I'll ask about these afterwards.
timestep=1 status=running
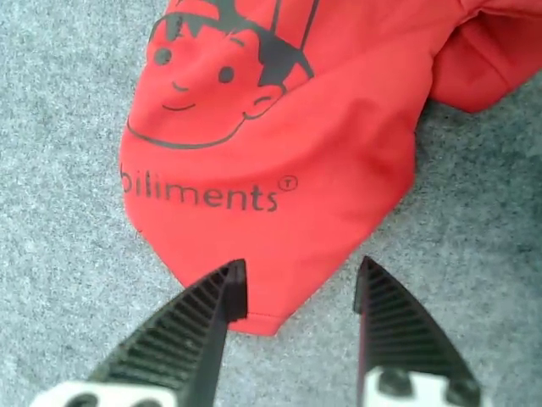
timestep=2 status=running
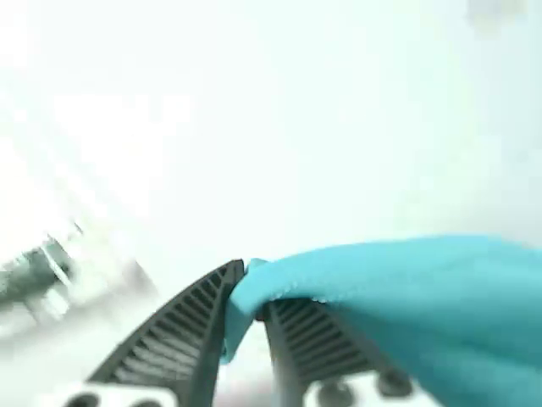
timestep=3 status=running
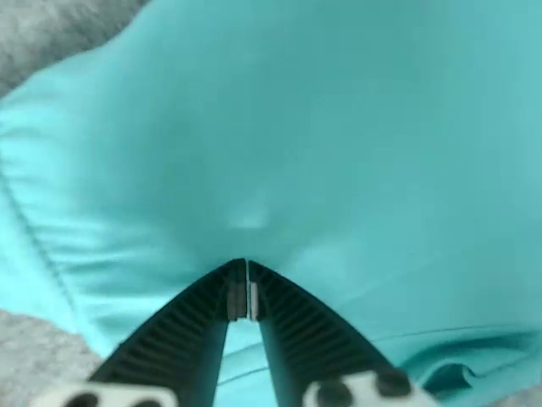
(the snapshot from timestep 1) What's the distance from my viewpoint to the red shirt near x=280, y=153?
0.209 meters or so.

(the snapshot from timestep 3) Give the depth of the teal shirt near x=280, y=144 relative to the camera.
Close to 0.117 meters.

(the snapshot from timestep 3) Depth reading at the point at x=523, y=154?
Looks like 0.122 meters.

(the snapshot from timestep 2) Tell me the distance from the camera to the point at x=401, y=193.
About 0.510 meters.

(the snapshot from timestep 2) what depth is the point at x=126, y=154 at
I'd say 0.508 meters.

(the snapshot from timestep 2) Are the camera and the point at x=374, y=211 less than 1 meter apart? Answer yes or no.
yes

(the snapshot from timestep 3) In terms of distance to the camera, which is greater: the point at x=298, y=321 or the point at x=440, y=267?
The point at x=440, y=267.

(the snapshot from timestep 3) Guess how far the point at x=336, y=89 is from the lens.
0.112 meters or so.

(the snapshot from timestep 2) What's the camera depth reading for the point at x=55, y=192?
0.533 meters.

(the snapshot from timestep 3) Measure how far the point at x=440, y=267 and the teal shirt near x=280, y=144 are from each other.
That's roughly 0.073 meters.

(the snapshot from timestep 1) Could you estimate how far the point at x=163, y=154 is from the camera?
Close to 0.224 meters.

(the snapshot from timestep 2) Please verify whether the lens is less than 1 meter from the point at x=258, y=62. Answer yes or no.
yes

